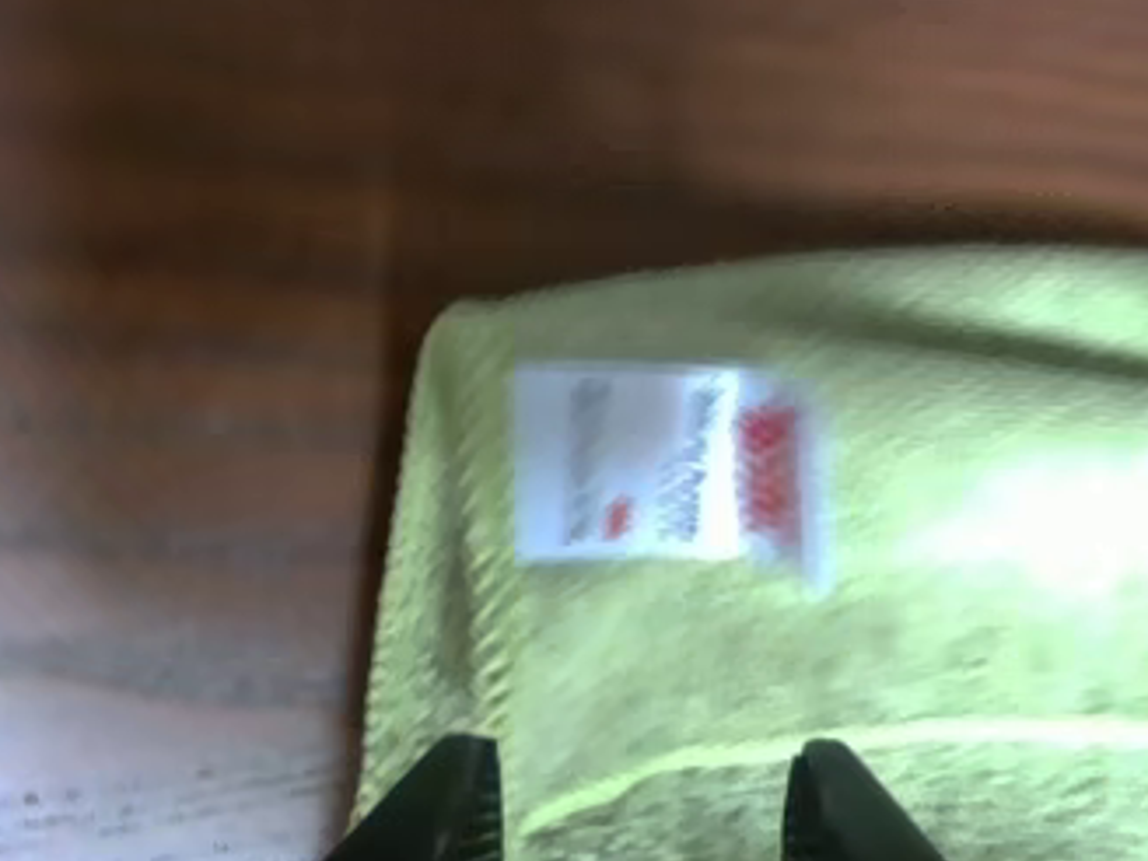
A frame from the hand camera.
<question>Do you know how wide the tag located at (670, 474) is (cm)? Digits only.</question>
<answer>2.5</answer>
